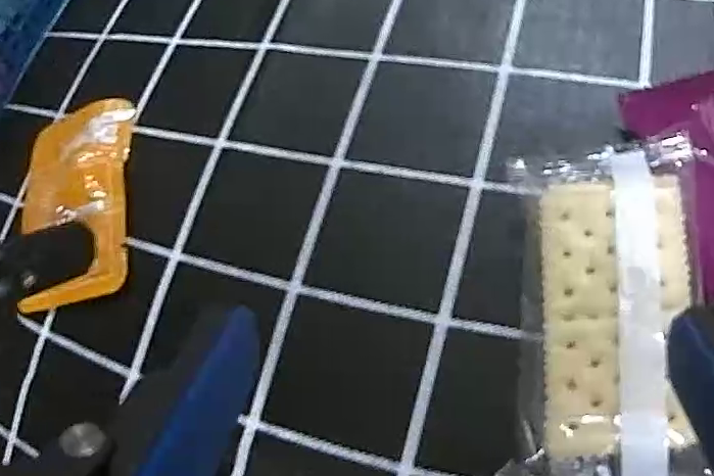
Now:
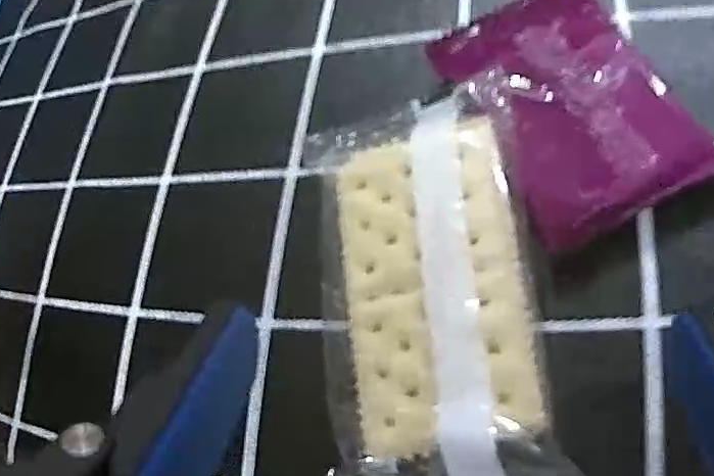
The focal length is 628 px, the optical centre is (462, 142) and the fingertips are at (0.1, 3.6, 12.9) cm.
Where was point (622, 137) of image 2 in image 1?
out of view
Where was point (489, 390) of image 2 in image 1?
[664, 410]
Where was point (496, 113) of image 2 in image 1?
[682, 174]
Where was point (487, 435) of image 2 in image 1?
[662, 446]
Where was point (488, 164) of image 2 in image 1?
[678, 220]
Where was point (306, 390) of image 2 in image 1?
[485, 388]
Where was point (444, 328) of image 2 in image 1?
[632, 354]
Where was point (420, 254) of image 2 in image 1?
[616, 287]
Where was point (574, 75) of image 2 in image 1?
out of view
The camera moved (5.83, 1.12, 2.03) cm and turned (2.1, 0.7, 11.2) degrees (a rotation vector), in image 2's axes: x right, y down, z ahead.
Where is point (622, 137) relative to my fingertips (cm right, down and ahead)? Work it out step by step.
Same point in image 1: out of view, so can't triangulate
Estimated depth ≈ 16.1 cm
Right of the camera = (x - centre x) * depth / focal length = (622 - 462) * 16.1 / 628 = 4.1 cm
Down from the camera = (y - centre y) * depth / focal length = (137 - 142) * 16.1 / 628 = -0.1 cm
From the fingertips = (right, down, depth) - fingertips = (4.1, -0.1, 16.1) - (0.1, 3.6, 12.9) = (4.0, -3.7, 3.2) cm
Between the fingers? no
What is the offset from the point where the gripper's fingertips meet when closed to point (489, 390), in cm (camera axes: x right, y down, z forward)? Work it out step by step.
Same point in image 1: (664, 410)
Lens distortion: too large to triangulate
Estimated depth ≈ 12.7 cm
Right of the camera ≈ 0.6 cm
Down from the camera ≈ 5.3 cm
From the fingertips = (right, down, depth) - fingertips = (0.6, 5.3, 12.7) - (0.1, 3.6, 12.9) = (0.5, 1.7, -0.2) cm
Between the fingers? maybe
